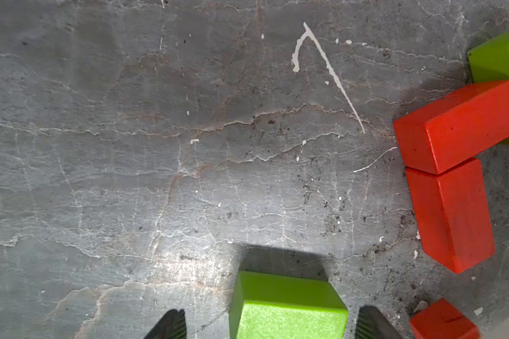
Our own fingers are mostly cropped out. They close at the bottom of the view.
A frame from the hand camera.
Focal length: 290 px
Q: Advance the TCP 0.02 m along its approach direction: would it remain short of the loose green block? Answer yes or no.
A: Yes
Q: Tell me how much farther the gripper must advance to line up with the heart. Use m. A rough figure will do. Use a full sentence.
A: The fingertips would draw even with the heart after a forward move of 0.09 m.
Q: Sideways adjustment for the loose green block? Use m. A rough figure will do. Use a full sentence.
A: The sideways correction needed to align the end effector with the loose green block is 0.01 m to the right.
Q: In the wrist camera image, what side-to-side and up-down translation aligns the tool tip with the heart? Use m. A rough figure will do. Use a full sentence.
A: Aiming the tool tip at the heart without moving forward requires 0.10 m to the right and 0.03 m up.
